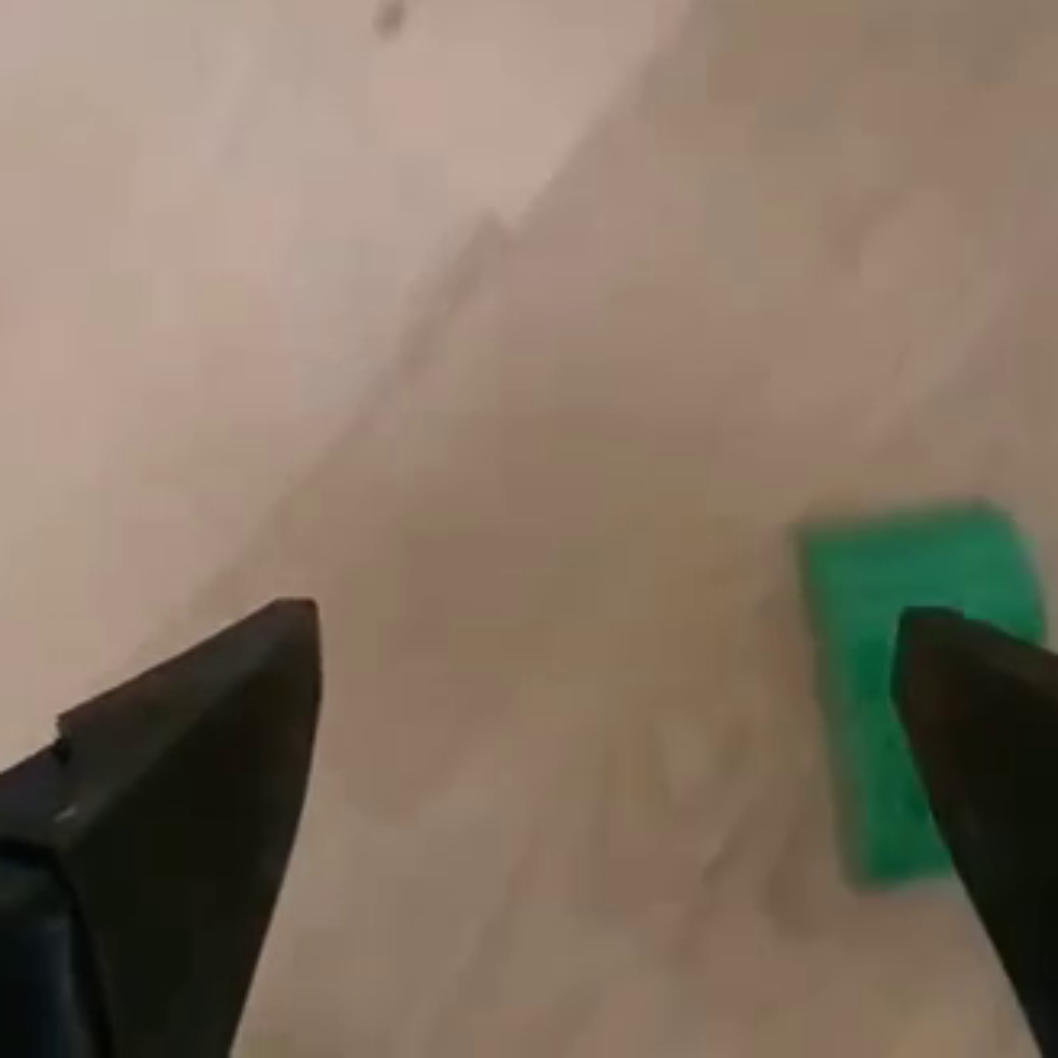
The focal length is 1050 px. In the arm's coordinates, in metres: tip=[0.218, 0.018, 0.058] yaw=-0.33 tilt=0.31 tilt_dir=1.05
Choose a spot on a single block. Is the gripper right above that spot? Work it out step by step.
Single block: at (866, 646)
Where the gripper would land: (544, 583)
Offset right in the picture ≈ 0.048 m
Offset up in the picture ≈ -0.008 m
Picture right, in the arm's axes = (cos(yaw), sin(yaw)) = (cos(-0.33), sin(-0.33)) = (0.946, -0.324)
Picture up, in the arm's axes = (-sin(yaw), cos(yaw)) = (0.324, 0.946)
Move = offset right × picture right + offset up × picture up = 0.048 × (0.946, -0.324) + (-0.008) × (0.324, 0.946) = (0.043, -0.023) m
New position = tip + move = (0.218, 0.018) + (0.043, -0.023) = (0.261, -0.005) m
Length of the move = √(0.043² + (-0.023)²) = 0.049 m
Lined up (within 0.02 m)? 0.049 ≥ 0.02, so no
